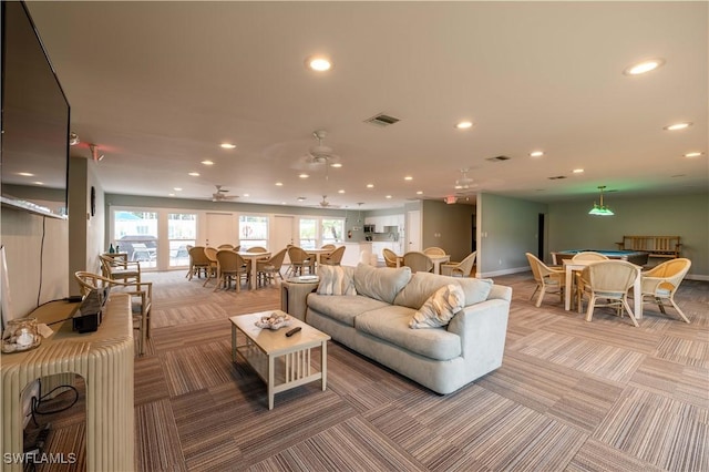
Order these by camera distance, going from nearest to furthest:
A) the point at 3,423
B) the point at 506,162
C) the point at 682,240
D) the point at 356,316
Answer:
the point at 3,423 → the point at 356,316 → the point at 506,162 → the point at 682,240

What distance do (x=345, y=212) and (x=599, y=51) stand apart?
12159 mm

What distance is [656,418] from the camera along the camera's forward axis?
211 cm

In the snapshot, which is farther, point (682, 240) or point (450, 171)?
point (682, 240)

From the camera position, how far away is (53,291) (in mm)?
2570

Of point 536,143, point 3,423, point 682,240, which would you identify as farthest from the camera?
point 682,240

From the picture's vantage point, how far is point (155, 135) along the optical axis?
11.7ft

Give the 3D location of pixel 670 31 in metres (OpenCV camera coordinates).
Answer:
(1.69, -1.09, 1.66)

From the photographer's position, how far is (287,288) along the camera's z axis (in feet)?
12.8

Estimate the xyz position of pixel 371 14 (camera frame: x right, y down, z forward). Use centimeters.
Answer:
(9, -110, 154)

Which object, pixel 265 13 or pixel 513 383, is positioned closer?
pixel 265 13

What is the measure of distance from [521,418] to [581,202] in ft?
35.1

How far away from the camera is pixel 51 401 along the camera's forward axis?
7.36ft

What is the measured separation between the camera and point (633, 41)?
68.5 inches

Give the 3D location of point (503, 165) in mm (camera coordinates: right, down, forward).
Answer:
(2375, -1121, 4961)

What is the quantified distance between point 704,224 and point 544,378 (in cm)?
961

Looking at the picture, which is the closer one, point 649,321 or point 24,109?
point 24,109

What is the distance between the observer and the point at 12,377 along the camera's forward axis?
3.85ft

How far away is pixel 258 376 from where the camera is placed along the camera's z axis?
259 centimetres

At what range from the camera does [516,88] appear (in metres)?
2.32

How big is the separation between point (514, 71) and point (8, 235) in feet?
10.7

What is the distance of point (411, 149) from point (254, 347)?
2972 millimetres

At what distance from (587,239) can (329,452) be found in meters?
11.6
